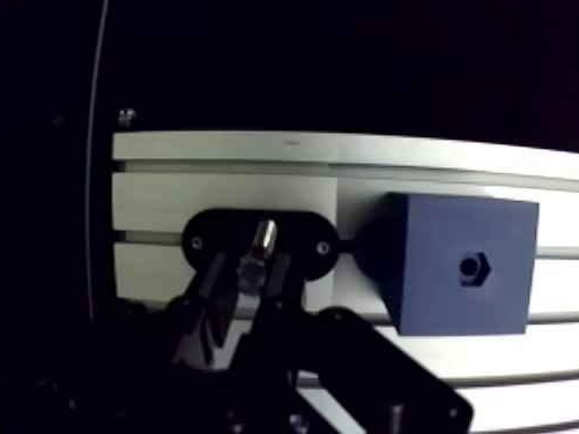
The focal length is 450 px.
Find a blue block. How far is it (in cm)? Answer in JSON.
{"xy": [444, 246], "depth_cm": 22.2}
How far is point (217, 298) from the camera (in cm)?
14.7
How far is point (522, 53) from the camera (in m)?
0.281
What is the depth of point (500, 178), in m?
0.293
